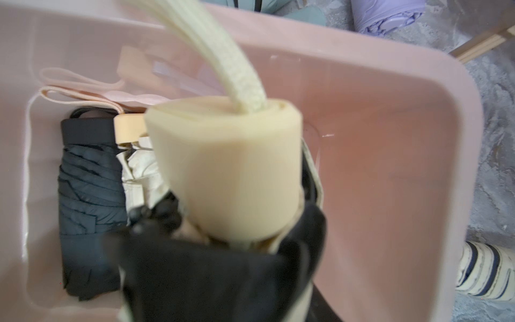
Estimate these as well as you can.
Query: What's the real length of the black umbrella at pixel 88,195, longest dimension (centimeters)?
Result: about 15.0 cm
